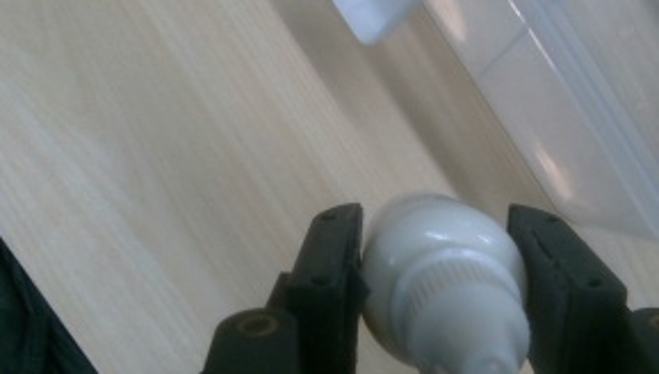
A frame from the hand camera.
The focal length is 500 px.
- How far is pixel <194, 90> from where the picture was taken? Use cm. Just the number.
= 22.9
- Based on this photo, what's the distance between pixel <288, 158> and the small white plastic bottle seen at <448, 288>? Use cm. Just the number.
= 16.0
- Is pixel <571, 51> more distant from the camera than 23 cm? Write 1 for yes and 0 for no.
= 0
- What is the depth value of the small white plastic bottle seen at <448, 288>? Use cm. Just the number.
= 7.2
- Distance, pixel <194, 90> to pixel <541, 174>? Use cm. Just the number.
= 16.0
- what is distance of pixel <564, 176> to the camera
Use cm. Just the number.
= 21.7
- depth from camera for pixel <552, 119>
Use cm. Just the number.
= 21.7
